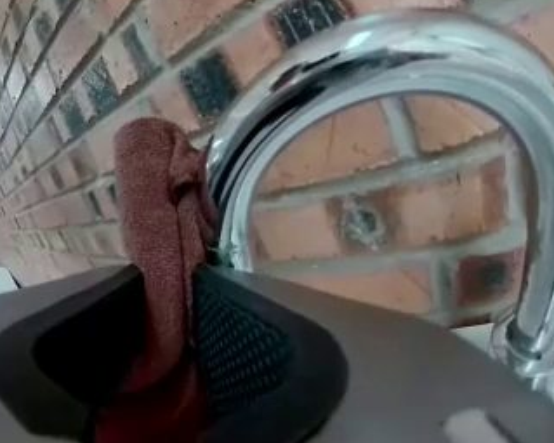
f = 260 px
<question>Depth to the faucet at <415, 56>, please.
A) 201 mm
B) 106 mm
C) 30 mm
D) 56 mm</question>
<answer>D) 56 mm</answer>
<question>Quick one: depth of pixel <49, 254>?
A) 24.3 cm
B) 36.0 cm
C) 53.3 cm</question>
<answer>C) 53.3 cm</answer>
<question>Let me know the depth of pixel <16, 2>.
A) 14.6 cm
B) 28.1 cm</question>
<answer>A) 14.6 cm</answer>
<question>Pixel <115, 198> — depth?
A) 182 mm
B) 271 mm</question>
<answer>B) 271 mm</answer>
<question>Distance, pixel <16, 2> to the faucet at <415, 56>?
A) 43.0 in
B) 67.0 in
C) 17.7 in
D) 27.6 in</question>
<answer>C) 17.7 in</answer>
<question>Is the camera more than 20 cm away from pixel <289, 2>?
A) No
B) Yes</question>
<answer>A) No</answer>
